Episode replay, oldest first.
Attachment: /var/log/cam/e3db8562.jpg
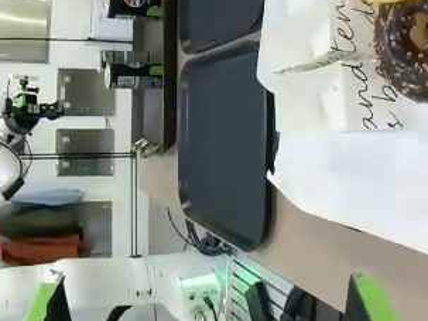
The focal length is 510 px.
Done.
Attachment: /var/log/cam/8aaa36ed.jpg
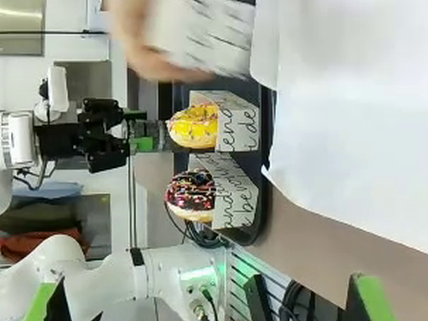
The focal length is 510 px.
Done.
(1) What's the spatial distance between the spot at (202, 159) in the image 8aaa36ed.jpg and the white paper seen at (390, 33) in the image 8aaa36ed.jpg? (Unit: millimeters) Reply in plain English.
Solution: Somewhere around 316 millimetres.
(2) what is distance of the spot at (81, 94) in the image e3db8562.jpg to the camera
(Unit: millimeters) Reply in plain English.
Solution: 3747 millimetres, roughly.
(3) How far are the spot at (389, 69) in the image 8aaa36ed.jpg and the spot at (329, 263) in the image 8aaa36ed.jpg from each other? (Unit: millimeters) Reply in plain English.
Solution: That's roughly 201 millimetres.
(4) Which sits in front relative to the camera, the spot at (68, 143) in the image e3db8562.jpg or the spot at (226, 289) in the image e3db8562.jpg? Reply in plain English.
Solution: The spot at (226, 289) in the image e3db8562.jpg sits closer.
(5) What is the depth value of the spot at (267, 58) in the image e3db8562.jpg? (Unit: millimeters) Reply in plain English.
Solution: The depth is 487 millimetres.
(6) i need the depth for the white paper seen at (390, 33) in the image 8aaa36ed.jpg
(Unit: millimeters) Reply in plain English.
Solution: Looks like 346 millimetres.
